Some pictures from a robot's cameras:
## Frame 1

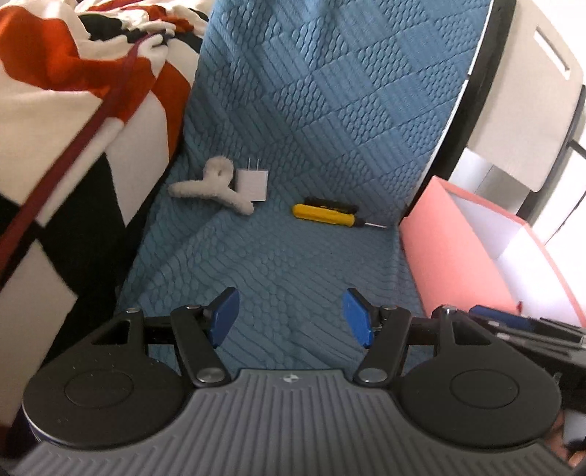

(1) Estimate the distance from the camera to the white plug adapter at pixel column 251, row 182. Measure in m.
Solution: ~0.363 meters
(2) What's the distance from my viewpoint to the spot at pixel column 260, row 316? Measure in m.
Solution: ~0.255 meters
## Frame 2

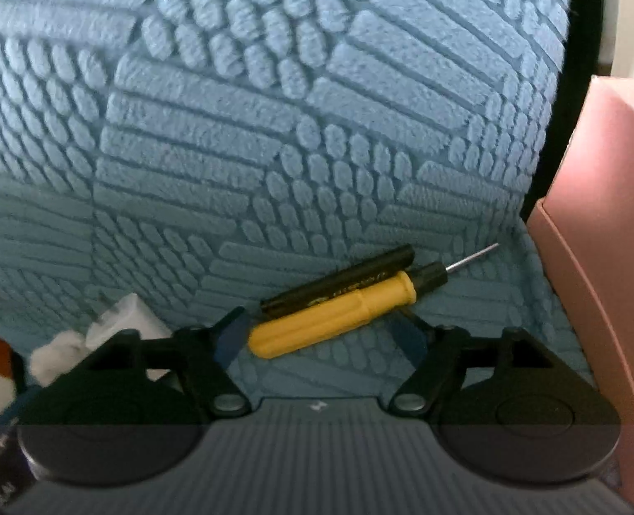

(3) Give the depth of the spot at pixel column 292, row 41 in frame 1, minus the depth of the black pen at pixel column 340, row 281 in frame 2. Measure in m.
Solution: 0.129 meters
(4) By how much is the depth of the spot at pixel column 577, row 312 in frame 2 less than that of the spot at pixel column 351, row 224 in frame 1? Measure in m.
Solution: 0.274 meters
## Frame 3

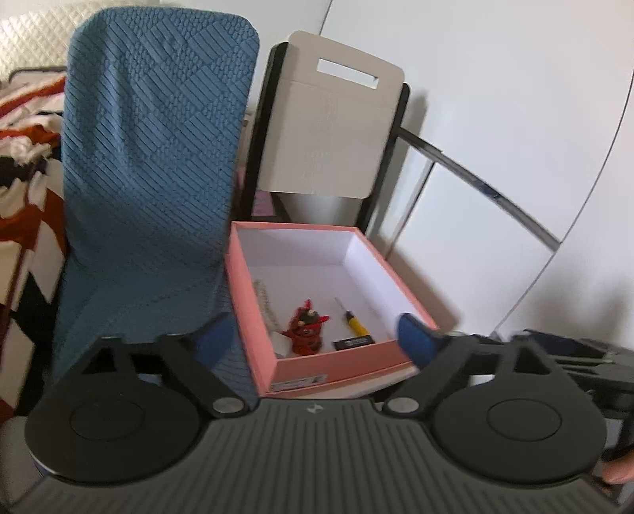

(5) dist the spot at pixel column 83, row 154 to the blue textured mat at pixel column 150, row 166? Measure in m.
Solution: ~0.147 meters
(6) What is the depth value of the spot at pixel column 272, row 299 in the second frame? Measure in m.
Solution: ~0.157 meters
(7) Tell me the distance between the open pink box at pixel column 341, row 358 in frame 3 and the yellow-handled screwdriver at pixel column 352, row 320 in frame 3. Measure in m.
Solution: ~0.204 meters
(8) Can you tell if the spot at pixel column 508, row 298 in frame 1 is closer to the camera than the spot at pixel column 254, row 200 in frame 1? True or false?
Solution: true
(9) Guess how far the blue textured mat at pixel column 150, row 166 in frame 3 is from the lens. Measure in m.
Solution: ~0.487 meters
